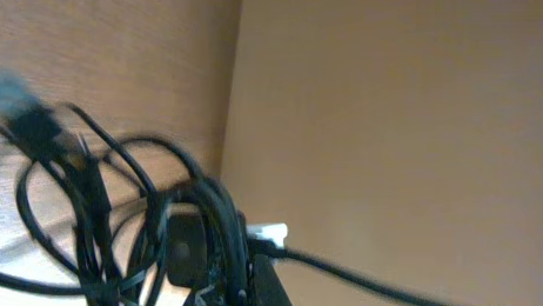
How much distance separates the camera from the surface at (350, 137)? 34.8 in.
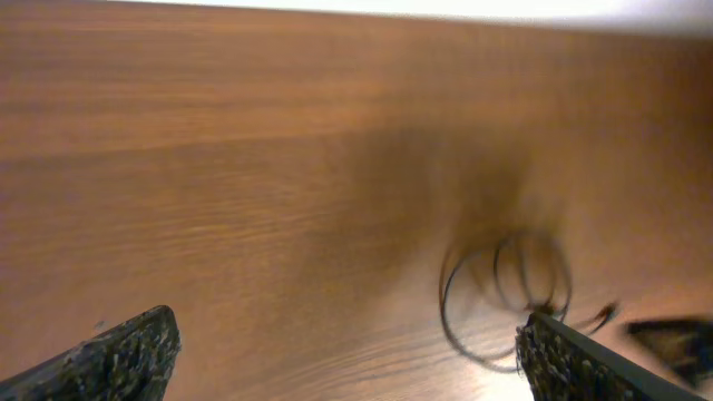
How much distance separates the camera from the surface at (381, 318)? 15.2 in.
